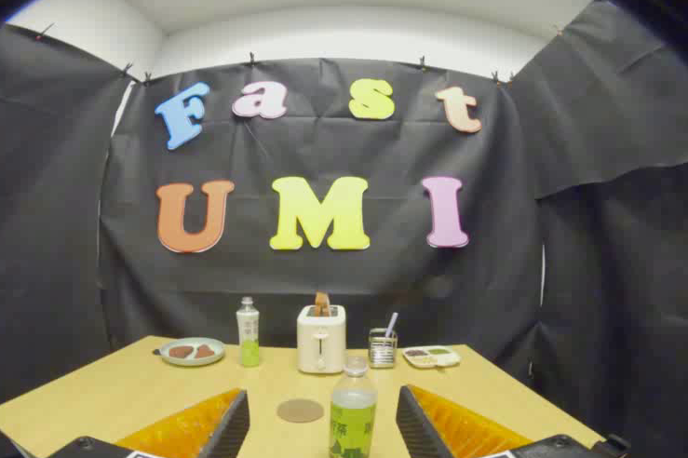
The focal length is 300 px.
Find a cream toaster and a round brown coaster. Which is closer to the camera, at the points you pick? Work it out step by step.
Cream toaster: at (320, 329), depth ≈ 74.8 cm
Round brown coaster: at (295, 410), depth ≈ 54.5 cm
Depths: 54.5 < 74.8
Answer: round brown coaster
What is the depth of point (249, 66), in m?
1.061
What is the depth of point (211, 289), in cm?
105.0
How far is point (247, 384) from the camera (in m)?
0.669
